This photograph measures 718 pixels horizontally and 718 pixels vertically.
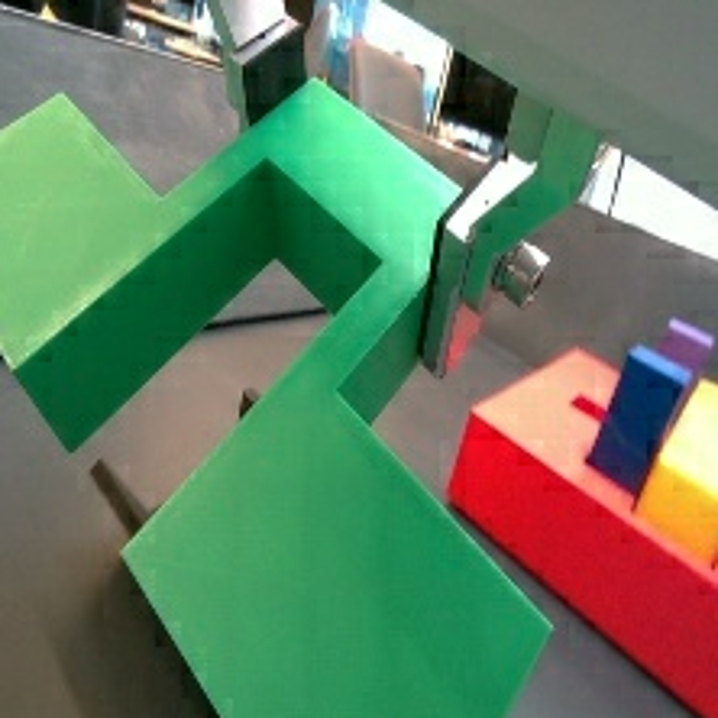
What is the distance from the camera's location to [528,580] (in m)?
0.305

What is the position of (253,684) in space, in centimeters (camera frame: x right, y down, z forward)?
(-1.6, 3.7, 7.5)

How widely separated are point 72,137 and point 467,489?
10.62 inches

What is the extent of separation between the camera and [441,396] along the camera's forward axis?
0.464m

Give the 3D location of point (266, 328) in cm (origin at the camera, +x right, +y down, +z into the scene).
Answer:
(-8.5, -2.1, 46.3)

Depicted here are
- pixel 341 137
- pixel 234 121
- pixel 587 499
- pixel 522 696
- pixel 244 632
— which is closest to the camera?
pixel 244 632

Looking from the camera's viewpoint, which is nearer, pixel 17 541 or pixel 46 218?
pixel 46 218

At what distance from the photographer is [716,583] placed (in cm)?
25.3

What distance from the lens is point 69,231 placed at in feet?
0.371

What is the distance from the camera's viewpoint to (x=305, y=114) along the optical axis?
0.447 ft

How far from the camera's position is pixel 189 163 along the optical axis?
1.468ft

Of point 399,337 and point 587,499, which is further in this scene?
point 587,499

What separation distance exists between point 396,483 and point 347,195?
5.7cm

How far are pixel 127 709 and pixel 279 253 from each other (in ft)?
0.451

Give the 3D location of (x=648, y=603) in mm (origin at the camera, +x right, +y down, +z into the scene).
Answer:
(151, 96, 271)

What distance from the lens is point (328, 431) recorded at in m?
0.095

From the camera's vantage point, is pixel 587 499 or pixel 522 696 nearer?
pixel 522 696

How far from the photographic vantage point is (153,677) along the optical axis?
7.44 inches

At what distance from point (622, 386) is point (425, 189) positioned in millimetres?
223

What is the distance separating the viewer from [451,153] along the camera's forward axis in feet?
2.141

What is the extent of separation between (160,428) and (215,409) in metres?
0.043

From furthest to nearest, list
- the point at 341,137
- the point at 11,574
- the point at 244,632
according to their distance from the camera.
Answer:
the point at 11,574 > the point at 341,137 > the point at 244,632

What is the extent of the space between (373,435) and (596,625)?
9.99 inches
